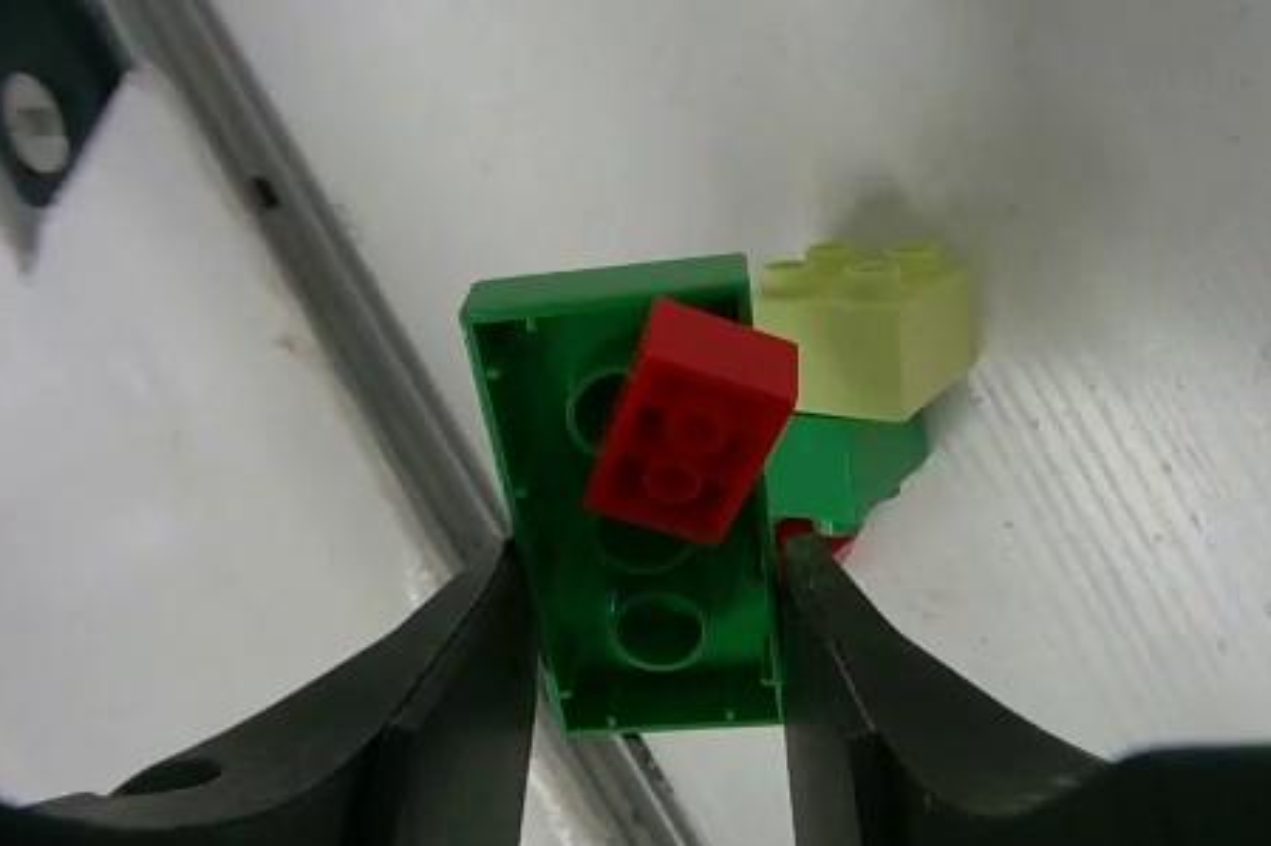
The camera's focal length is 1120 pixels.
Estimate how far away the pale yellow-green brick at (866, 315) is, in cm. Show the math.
Actual size ≈ 2.8 cm
Edge pixels: (866, 253), (866, 417)
Size in the image = 417 − 253 = 164 px
Distance from the camera = focal length × actual size ÷ size in the image = 1120 × 2.8 ÷ 164 = 19.1 cm
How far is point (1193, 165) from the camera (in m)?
0.171
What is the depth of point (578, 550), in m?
0.142
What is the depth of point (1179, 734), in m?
0.205
